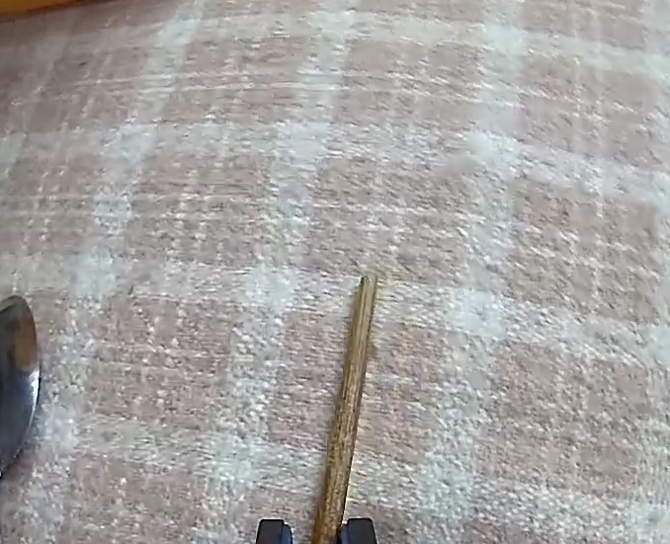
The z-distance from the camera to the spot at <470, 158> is 14.2 cm.
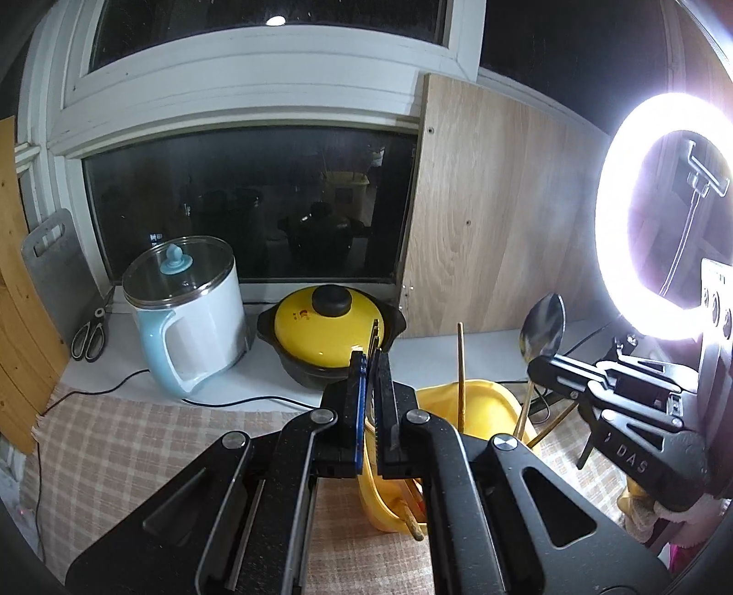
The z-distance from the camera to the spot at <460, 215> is 38.1 cm.
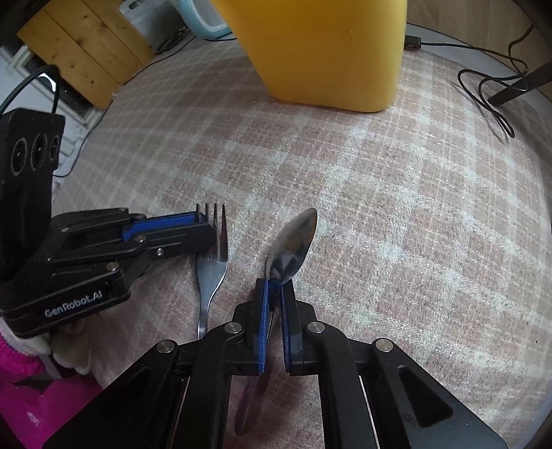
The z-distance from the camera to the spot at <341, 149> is 14.5 cm.
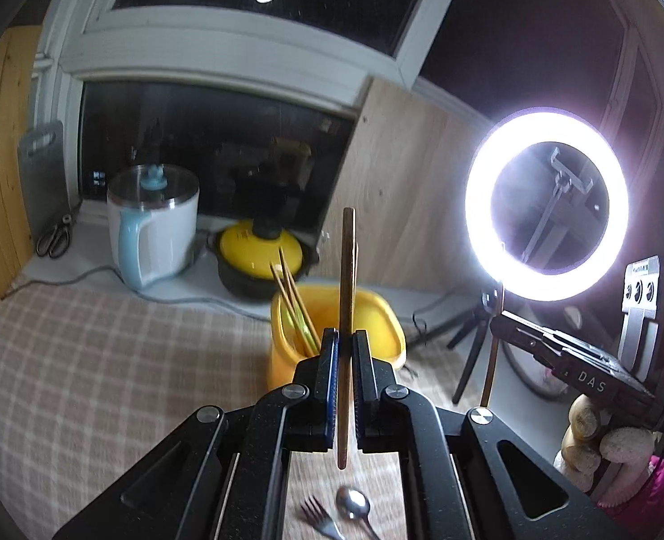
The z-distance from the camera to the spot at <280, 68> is 36.5 cm.
